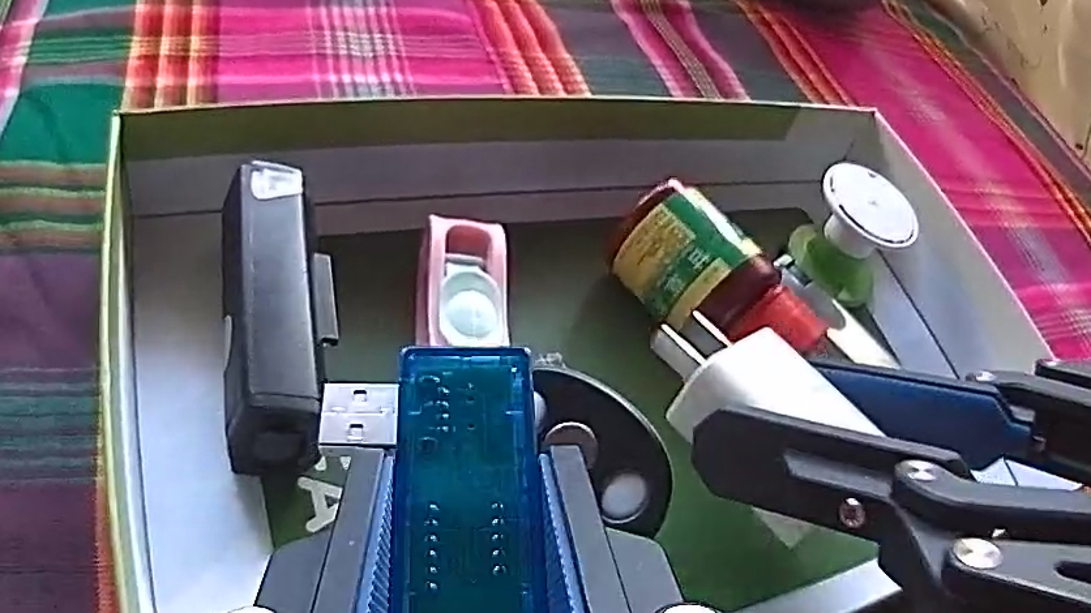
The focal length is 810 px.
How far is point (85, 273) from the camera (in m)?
0.184
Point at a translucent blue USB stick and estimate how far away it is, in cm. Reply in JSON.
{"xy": [462, 553], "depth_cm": 11.3}
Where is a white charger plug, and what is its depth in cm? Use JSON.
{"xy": [736, 390], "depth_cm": 15.0}
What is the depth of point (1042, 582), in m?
0.074
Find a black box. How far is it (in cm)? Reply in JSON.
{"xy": [273, 318], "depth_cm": 15.6}
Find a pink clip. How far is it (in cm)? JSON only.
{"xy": [469, 279], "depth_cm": 17.8}
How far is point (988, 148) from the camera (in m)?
0.340
